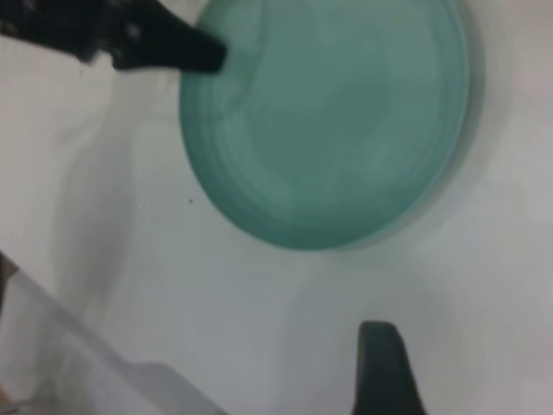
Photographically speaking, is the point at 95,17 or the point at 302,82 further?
the point at 302,82

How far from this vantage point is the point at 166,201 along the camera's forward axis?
48.8cm

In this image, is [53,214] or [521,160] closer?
[521,160]

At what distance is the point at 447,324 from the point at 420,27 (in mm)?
173

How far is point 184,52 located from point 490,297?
248 millimetres

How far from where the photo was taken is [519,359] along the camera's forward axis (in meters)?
0.298

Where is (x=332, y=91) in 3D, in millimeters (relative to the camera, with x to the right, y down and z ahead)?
(36, -76, 382)

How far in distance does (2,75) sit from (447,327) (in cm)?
60.4

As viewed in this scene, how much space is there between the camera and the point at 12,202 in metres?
0.659

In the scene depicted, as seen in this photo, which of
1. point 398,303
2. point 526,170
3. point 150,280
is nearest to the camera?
point 526,170

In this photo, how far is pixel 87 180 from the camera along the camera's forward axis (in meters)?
0.565

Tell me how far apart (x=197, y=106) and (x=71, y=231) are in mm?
226

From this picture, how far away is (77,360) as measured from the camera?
1.182 meters

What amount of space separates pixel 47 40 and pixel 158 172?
0.179 metres

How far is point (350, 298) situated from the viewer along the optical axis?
0.365 m

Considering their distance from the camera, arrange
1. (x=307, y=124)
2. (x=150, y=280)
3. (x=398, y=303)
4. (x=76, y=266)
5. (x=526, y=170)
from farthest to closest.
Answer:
1. (x=76, y=266)
2. (x=150, y=280)
3. (x=307, y=124)
4. (x=398, y=303)
5. (x=526, y=170)

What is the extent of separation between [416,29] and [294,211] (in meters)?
0.136

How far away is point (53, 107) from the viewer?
0.615 meters

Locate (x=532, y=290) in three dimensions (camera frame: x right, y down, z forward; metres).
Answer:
(0.130, 0.042, 0.297)

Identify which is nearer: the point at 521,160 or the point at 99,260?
the point at 521,160

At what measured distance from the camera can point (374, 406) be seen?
0.090 m

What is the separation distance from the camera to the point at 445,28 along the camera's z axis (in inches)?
13.20

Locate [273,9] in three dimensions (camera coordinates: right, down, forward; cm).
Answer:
(-0.2, -14.1, 41.8)
